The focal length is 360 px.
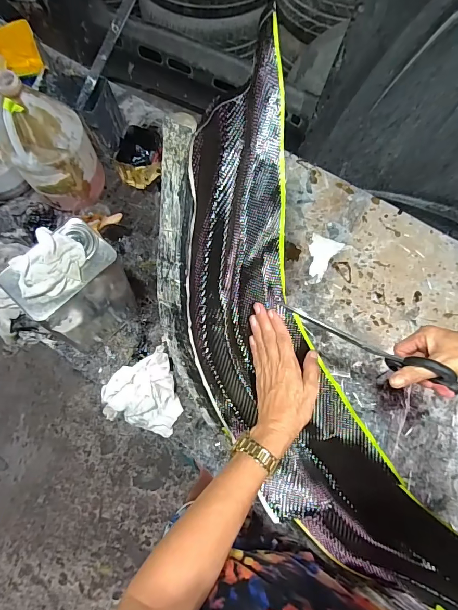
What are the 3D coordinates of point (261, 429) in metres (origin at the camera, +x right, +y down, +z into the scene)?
(0.040, 0.156, 0.447)

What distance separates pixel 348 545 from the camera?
52.6 cm

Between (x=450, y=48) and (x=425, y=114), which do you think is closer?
(x=450, y=48)

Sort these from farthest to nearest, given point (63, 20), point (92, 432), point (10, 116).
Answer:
point (63, 20) → point (92, 432) → point (10, 116)

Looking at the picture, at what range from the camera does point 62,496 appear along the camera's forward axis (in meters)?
1.353

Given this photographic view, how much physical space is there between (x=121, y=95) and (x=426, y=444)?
1055 millimetres

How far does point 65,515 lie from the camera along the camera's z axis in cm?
132.6

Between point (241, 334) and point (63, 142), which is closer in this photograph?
point (241, 334)

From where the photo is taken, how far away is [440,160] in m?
1.271

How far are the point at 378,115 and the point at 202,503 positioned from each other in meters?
1.352

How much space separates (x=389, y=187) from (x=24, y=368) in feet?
5.433

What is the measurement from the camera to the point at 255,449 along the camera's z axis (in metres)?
0.418

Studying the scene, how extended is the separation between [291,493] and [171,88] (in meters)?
1.840

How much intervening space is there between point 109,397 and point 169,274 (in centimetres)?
35.1

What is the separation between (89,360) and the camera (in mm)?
729

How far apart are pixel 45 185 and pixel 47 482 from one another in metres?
1.196

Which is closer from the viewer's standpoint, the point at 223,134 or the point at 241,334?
the point at 223,134

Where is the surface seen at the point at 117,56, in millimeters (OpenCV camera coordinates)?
(-534, -1185, 1719)

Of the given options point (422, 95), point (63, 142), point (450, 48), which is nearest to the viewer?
point (63, 142)

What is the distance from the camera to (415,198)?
1.378m

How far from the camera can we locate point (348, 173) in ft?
4.758

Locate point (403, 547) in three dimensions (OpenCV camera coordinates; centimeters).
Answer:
(25.7, 35.8, 52.7)

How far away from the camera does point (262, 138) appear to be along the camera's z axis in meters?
0.455
